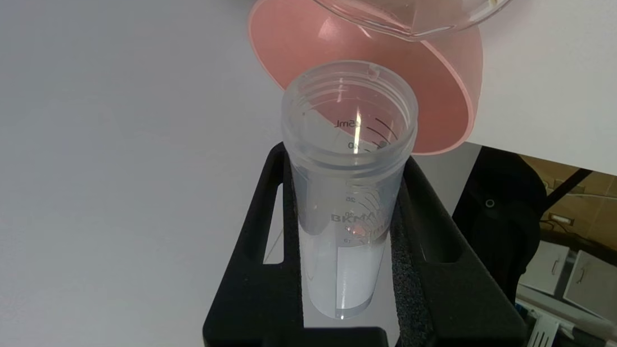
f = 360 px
Tell me if point column 251, row 345 is beyond 100 millimeters from the camera.
nope

Which is more close to camera, point column 162, row 116 or the pink bowl at column 448, row 100? Answer in a sentence.
That's the pink bowl at column 448, row 100.

Pick the nearer of point column 43, row 12 and point column 480, row 119. Tell me briefly.
Point column 43, row 12, I think.

Distance of point column 171, row 120 from the lens? Tell me briefly.
290 millimeters.

how far away is point column 291, row 2 from the camera in this shot
Tell me briefly.
About 229 millimeters.

